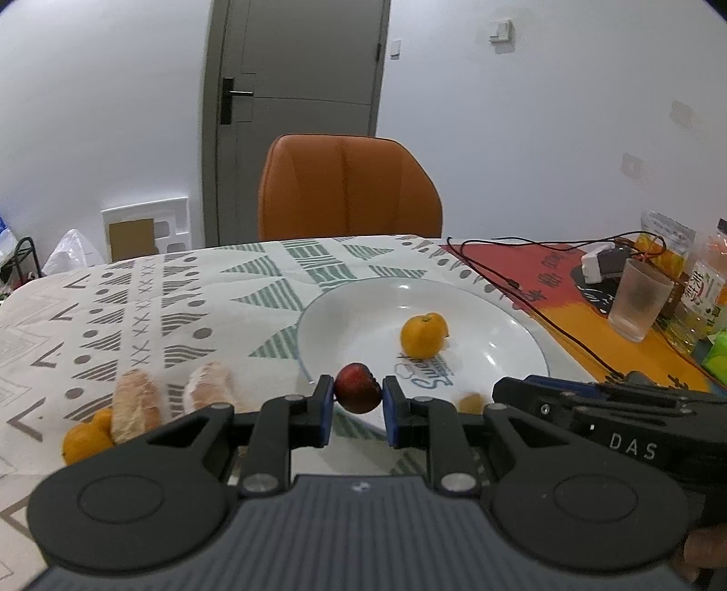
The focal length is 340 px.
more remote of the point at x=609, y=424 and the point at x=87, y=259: the point at x=87, y=259
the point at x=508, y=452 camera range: 69 mm
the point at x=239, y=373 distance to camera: 252 mm
